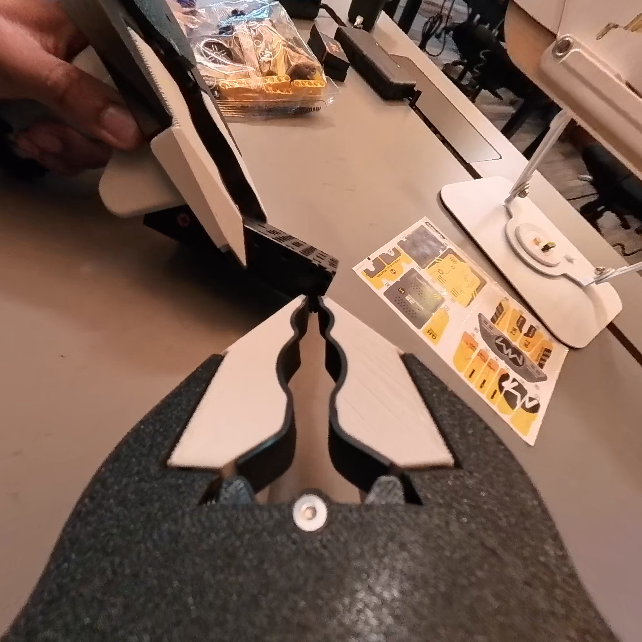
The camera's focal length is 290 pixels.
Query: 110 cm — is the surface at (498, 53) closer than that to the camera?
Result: No.
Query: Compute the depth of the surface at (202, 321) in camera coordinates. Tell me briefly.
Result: It's about 18.1 cm away.
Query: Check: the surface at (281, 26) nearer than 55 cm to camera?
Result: Yes.
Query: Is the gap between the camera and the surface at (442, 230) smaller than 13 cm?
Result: No.
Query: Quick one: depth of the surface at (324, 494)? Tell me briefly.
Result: Its depth is about 15.5 cm.
